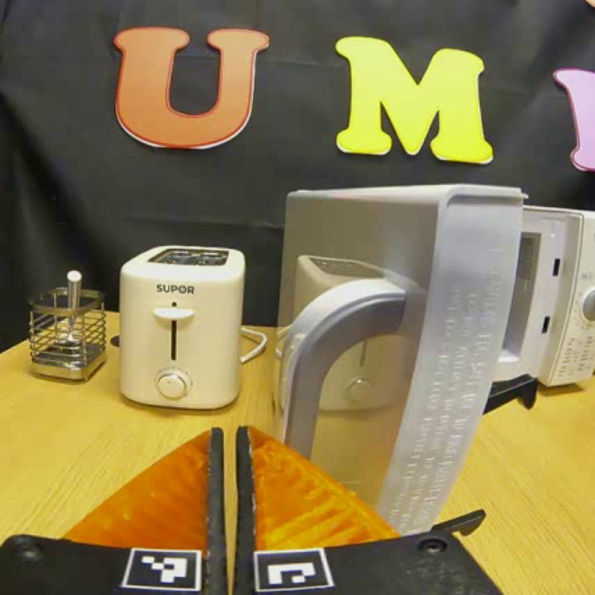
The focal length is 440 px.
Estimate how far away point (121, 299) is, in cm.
41.3
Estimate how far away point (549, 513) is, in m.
0.201
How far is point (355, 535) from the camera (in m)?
0.076
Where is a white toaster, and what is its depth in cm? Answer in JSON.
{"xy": [180, 280], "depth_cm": 40.0}
